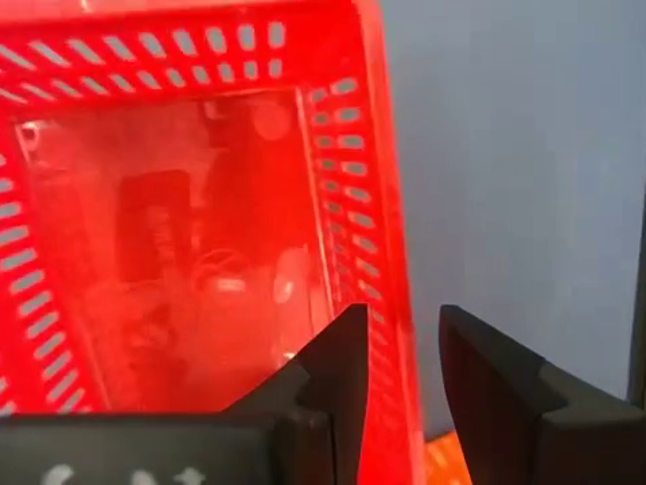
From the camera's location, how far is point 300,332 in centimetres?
21.7

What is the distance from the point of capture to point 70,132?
184 mm

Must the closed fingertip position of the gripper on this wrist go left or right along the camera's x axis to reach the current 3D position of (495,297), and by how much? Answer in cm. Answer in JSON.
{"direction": "right", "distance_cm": 8.0}

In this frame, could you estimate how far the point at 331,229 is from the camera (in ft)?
0.624

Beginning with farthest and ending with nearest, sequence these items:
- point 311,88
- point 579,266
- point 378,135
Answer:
1. point 579,266
2. point 311,88
3. point 378,135

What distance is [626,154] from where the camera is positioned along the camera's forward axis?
0.799 ft

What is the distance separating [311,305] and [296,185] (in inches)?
2.30

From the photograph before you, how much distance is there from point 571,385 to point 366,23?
0.091 metres

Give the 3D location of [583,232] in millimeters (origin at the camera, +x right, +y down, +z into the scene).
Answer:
(157, -6, 248)

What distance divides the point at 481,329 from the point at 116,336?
6.81 inches

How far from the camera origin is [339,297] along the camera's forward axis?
7.87 inches

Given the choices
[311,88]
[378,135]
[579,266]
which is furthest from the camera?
[579,266]

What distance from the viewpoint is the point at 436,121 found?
21.8cm

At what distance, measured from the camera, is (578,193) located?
0.242 metres

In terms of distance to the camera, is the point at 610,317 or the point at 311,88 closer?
the point at 311,88

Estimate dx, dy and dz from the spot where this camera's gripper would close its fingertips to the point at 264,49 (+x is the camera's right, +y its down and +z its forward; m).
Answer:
(-0.040, -0.083, 0.037)

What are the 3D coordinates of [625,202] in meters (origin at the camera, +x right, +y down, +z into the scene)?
(0.186, -0.025, 0.250)

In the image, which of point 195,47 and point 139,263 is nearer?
point 195,47

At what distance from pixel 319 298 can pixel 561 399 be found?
0.528 feet

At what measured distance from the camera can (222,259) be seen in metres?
0.205

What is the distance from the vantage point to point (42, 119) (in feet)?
0.592

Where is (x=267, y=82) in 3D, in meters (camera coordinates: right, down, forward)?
(-0.023, -0.066, 0.183)

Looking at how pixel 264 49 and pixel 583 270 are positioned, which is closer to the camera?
pixel 264 49

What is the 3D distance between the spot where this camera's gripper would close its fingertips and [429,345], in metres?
0.146

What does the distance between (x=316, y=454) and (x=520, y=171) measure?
0.745ft

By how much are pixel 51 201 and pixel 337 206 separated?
0.383 ft

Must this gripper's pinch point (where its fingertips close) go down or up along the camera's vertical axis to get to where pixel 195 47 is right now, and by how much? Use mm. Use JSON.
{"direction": "up", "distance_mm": 80}
